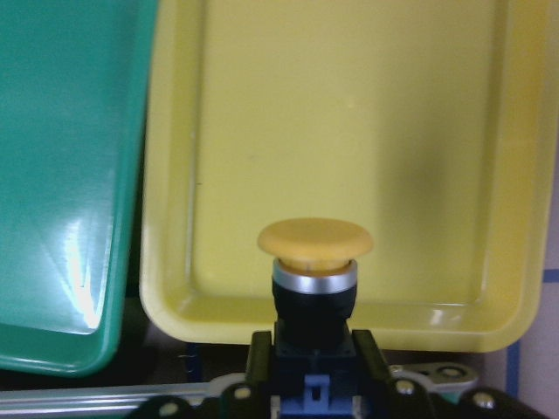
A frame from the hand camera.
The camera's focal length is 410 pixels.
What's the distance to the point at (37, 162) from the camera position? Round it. 28 centimeters
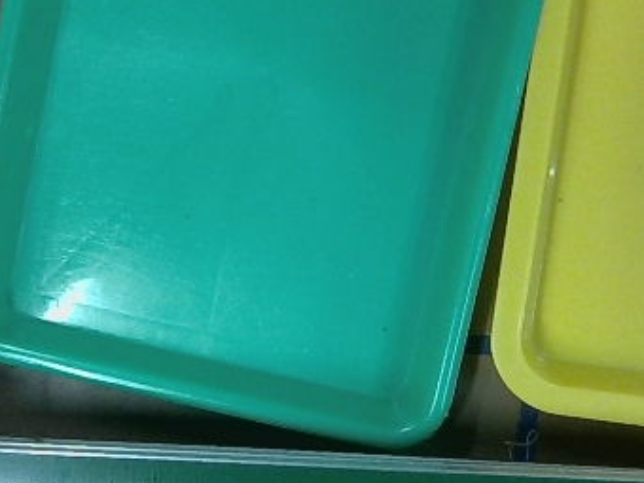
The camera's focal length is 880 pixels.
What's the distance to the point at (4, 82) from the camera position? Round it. 43 centimeters
